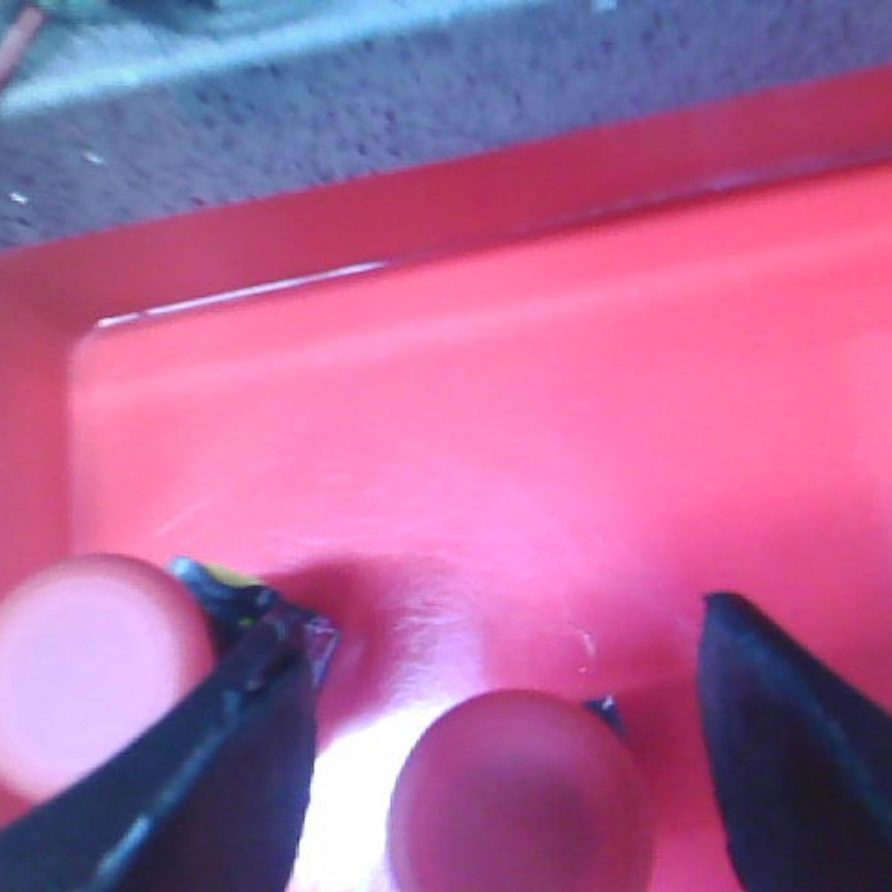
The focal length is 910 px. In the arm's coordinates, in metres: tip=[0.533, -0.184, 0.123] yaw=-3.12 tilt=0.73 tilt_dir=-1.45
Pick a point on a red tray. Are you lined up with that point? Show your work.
Red tray: at (809, 394)
Going straight down, the gripper lands at: (531, 688)
Error right in the picture ≈ 0.063 m
Error up in the picture ≈ 0.072 m
Picture right, in the arm's axes = (cos(yaw), sin(yaw)) = (cos(-3.12), sin(-3.12)) = (-1.000, -0.022)
Picture up, in the arm's axes = (-sin(yaw), cos(yaw)) = (0.022, -1.000)
Move = error right × picture right + error up × picture up = 0.063 × (-1.000, -0.022) + 0.072 × (0.022, -1.000) = (-0.061, -0.073) m
New position = tip + move = (0.533, -0.184) + (-0.061, -0.073) = (0.472, -0.257) m
Length of the move = √((-0.061)² + (-0.073)²) = 0.095 m
Lined up (within 0.02 m)? 0.095 ≥ 0.02, so no
